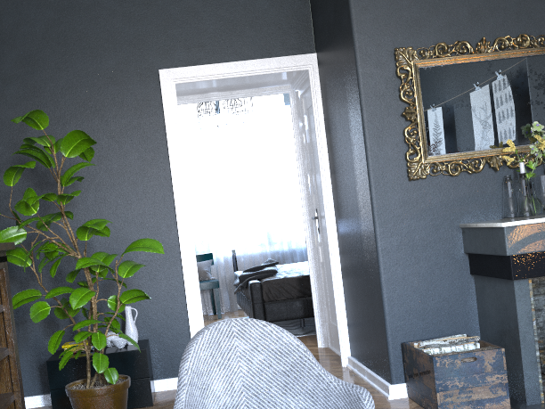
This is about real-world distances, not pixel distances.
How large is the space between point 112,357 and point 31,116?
1.64 metres

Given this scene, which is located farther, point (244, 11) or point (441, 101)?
point (244, 11)

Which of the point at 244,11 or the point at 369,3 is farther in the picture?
the point at 244,11

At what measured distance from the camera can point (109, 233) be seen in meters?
4.76

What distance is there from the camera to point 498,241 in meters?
4.21

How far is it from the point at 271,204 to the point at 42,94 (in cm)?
509

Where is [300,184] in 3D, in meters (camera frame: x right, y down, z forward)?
(0.23, -0.16, 6.72)

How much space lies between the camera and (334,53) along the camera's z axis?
521 centimetres

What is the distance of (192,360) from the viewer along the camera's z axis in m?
2.45

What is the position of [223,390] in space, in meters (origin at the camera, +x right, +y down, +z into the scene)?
(-0.16, 0.60, 2.53)

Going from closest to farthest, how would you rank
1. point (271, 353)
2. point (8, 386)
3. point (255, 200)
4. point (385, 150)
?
point (271, 353)
point (8, 386)
point (385, 150)
point (255, 200)

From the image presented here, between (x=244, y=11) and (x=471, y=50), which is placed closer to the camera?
(x=471, y=50)

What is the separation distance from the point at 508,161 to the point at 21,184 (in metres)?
3.25

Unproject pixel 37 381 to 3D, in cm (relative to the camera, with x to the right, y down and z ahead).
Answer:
(-167, 126, 548)

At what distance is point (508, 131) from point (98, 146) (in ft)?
9.02

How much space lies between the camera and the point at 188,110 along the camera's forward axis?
33.6 ft

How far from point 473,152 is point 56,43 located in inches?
116

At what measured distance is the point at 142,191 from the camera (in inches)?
221

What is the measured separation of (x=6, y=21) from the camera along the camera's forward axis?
555cm

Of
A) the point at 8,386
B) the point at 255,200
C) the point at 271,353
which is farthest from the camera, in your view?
the point at 255,200

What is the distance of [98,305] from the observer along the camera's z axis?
556 cm

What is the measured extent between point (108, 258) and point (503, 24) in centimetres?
269

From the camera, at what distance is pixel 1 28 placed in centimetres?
554
